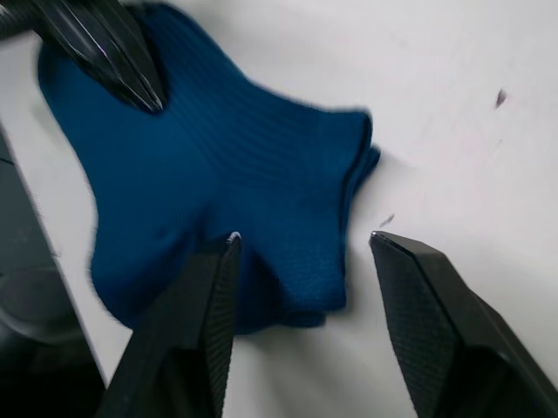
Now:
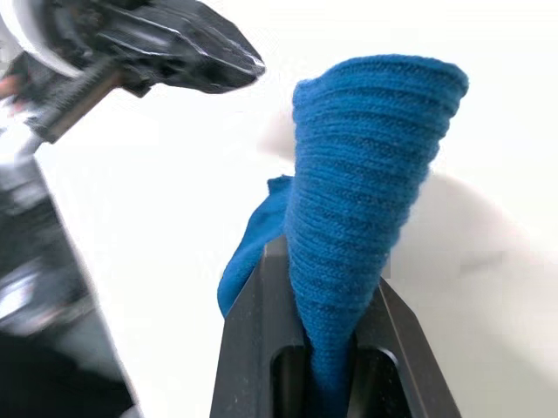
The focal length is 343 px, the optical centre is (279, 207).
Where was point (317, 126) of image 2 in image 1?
moved
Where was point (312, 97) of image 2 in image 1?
moved
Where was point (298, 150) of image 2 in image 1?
moved
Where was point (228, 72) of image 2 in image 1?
moved
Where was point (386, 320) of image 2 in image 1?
on the gripper
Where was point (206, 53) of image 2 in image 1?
moved
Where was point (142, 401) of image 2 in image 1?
[47, 218]
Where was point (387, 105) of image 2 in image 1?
moved
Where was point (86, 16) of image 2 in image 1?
out of view
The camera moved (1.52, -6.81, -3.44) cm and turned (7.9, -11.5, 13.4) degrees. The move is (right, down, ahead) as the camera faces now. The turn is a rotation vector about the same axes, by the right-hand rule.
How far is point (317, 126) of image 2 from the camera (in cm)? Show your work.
Match in image 1: it moved, so can't triangulate
Depth by eye ~ 6.0 cm
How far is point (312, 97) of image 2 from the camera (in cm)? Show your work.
Match in image 1: it moved, so can't triangulate
Depth by eye ~ 6.2 cm
